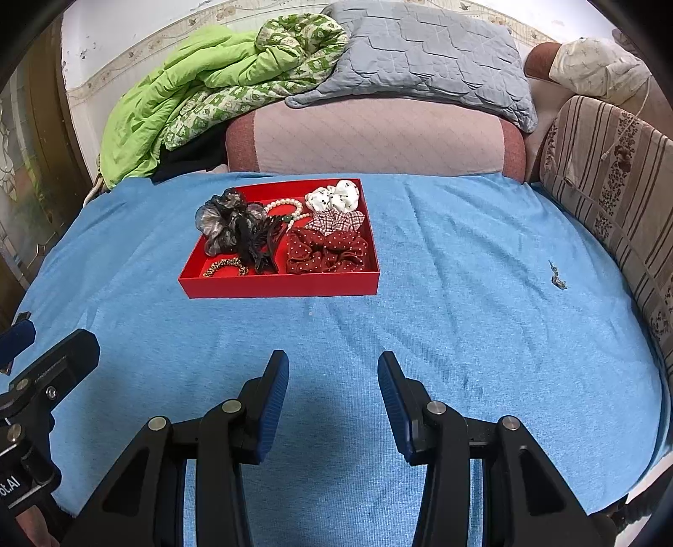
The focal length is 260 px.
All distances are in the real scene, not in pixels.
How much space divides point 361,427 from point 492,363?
0.478ft

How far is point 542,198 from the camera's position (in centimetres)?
46.1

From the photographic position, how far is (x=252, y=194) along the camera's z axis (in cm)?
43.4

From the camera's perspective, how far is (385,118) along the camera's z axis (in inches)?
19.01

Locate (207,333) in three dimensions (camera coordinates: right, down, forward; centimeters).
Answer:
(-13.6, 4.7, 25.8)

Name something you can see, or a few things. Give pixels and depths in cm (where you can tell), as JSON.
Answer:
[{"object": "pearl bracelet", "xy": [286, 206]}, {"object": "striped cushion", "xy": [610, 177]}, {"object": "black hair clip", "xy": [259, 242], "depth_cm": 31.0}, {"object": "grey scrunchie", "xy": [223, 219], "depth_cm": 33.4}, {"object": "gold bracelet", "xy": [224, 263]}, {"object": "white scrunchie", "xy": [335, 198], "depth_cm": 36.0}]

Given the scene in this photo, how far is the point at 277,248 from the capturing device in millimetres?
344

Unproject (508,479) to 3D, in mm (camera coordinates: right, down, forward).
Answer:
(46, 49, 42)

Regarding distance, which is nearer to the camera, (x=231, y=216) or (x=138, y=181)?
(x=231, y=216)

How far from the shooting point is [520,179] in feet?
1.71

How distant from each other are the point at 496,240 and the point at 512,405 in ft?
0.87

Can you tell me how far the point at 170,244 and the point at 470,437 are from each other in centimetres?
46.0

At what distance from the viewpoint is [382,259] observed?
32.9cm

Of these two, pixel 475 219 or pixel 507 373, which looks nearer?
pixel 507 373

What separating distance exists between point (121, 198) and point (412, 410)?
2.570ft

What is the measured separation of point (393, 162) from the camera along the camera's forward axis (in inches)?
21.25

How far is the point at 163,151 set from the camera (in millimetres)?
550
